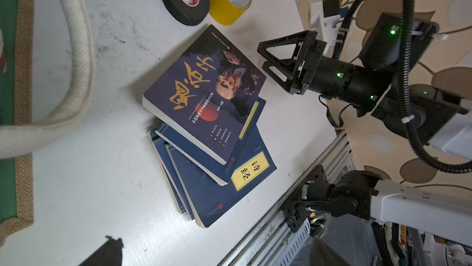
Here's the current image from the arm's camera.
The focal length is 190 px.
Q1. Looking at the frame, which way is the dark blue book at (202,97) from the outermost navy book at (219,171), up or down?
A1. up

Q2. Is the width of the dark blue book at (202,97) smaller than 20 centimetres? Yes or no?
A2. yes

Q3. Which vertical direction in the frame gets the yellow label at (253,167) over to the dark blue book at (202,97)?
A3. up

